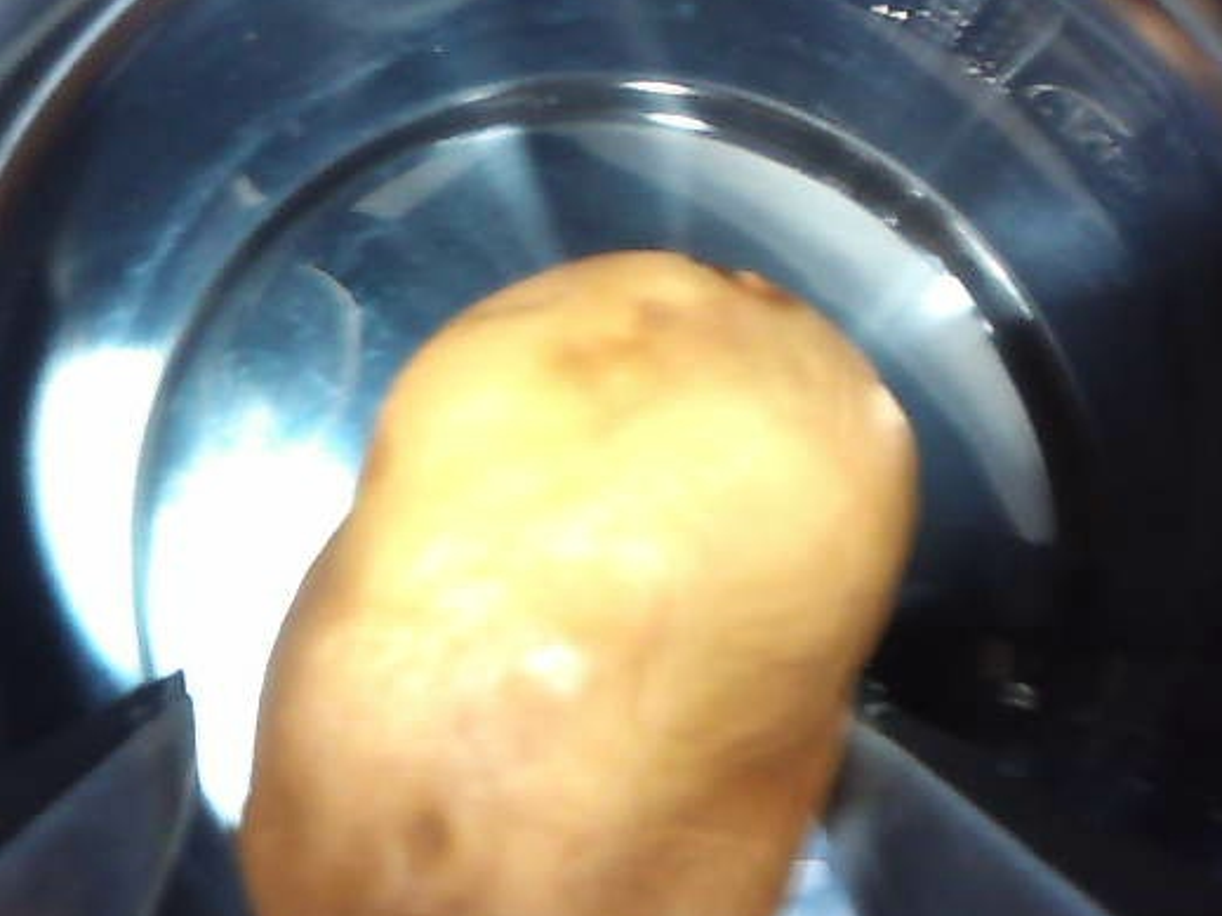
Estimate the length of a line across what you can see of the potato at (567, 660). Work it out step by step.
True size ≈ 5.4 cm
Edges: (320, 557), (831, 770)
Size in pixels = √((831 − 320)² + (770 − 557)²) = 554 px
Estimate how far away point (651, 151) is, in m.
0.15
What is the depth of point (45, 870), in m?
0.09
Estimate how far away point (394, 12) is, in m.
0.14
